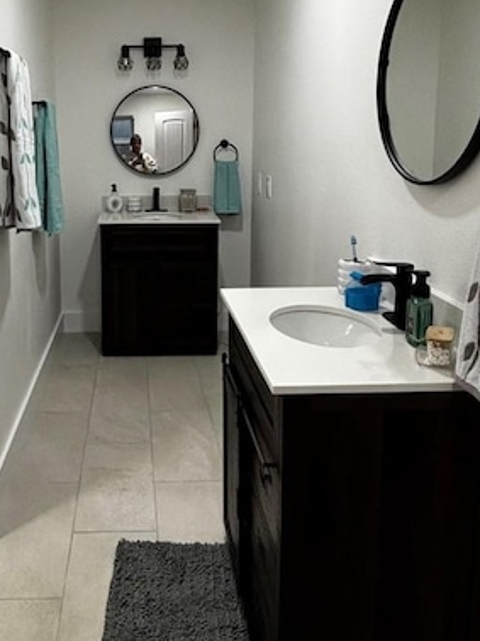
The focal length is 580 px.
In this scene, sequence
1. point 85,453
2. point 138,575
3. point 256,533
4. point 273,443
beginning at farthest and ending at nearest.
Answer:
point 85,453
point 138,575
point 256,533
point 273,443

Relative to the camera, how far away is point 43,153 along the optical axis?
2817 millimetres

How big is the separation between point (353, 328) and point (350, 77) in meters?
1.01

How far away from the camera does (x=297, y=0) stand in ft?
9.04

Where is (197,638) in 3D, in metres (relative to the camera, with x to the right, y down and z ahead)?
(-0.15, 0.89, 1.88)

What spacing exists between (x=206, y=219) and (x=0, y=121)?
5.84 ft

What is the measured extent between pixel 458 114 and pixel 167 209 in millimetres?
2752

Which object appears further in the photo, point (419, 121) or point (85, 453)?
point (85, 453)

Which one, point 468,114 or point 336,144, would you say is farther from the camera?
point 336,144

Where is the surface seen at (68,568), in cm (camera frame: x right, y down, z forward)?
(-60, 82, 208)

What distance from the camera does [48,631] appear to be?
6.06 ft

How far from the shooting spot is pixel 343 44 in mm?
2237

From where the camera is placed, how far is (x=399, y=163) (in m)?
1.85

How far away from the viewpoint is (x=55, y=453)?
2700 millimetres

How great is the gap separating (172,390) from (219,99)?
6.66 feet

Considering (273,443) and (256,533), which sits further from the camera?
(256,533)

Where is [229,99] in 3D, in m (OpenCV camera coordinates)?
(-0.08, -1.59, 3.91)

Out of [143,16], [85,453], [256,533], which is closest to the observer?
[256,533]

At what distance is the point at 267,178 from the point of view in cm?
364

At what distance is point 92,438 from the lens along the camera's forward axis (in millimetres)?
2845

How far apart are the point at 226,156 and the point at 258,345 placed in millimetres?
2779

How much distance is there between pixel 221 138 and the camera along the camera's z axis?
13.1 ft

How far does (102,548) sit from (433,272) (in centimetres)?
147
